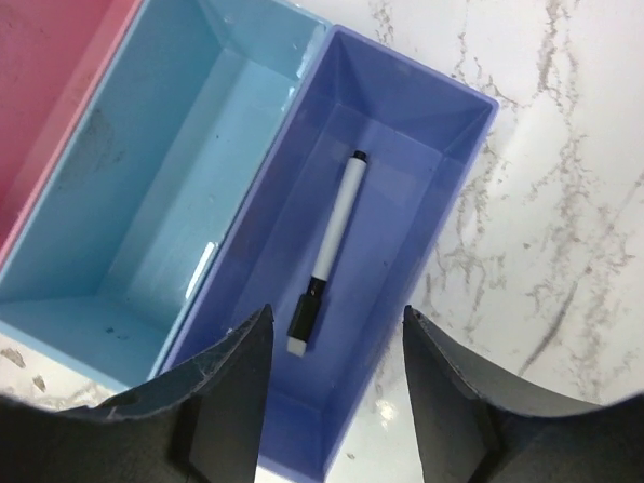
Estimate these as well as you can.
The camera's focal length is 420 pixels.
**Question:** Horizontal alignment with the light blue tray at (161, 216) requires moving which way, left or right?
**Answer:** left

**Question:** Horizontal alignment with the violet-blue tray at (457, 174) requires moving which way, left or right?
**Answer:** right

**Question:** Horizontal alignment with the pink tray at (53, 76) requires moving which way, left or right?
**Answer:** left

**Question:** How much does the wrist need to advance for the fingertips to be even with the light blue tray at (161, 216)?
**Answer:** 0.093m

**Question:** how much further does the gripper need to advance to be level with the pink tray at (53, 76)
**Answer:** 0.144m

**Question:** In this picture, how far from the camera is the violet-blue tray at (457, 174)?
**Answer:** 0.180m

